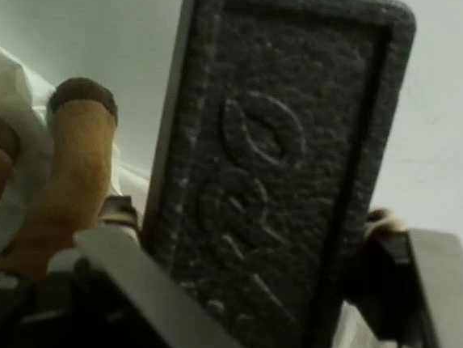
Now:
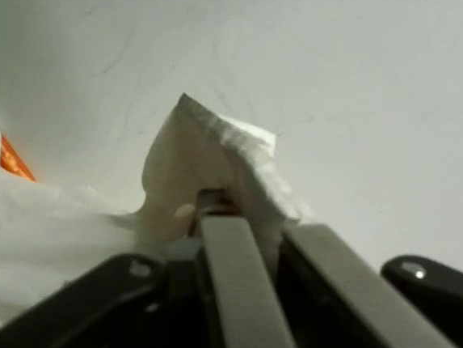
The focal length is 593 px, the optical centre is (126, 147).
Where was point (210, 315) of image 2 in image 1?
on the gripper
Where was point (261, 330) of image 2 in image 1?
on the gripper
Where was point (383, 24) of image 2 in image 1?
out of view
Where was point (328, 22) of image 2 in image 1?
out of view
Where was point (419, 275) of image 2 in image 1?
on the gripper
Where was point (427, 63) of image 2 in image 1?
out of view
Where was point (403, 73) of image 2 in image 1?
out of view
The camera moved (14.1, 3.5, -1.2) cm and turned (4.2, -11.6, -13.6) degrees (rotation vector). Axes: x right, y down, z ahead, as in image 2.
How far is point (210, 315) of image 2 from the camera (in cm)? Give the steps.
Match in image 1: it moves with the camera, so can't triangulate
Depth by eye: about 9.8 cm
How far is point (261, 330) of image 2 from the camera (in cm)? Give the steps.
Match in image 1: it moves with the camera, so can't triangulate
Depth by eye: about 9.3 cm
